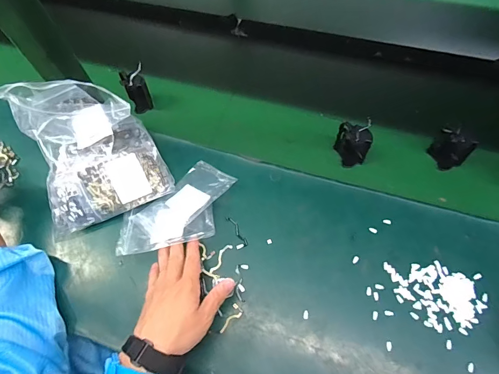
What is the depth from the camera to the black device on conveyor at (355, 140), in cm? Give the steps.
Edges: (347, 121), (347, 167)
Actual span parallel to the image plane ≈ 7.6 cm
Span in the image = 167 − 121 = 46 px
Focal length ≈ 350 px
Distance = focal length × actual span / span in the image = 350 × 7.6 / 46 = 57.8 cm
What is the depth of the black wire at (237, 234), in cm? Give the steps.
Edges: (229, 217), (246, 246)
Actual span parallel to the image plane ≈ 5.3 cm
Span in the image = √((246 − 229)² + (246 − 217)²) = 34 px
Distance = focal length × actual span / span in the image = 350 × 5.3 / 34 = 54.6 cm
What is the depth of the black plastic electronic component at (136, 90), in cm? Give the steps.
Edges: (139, 61), (152, 109)
Actual span parallel to the image plane ≈ 9.4 cm
Span in the image = √((152 − 139)² + (109 − 61)²) = 50 px
Distance = focal length × actual span / span in the image = 350 × 9.4 / 50 = 65.8 cm
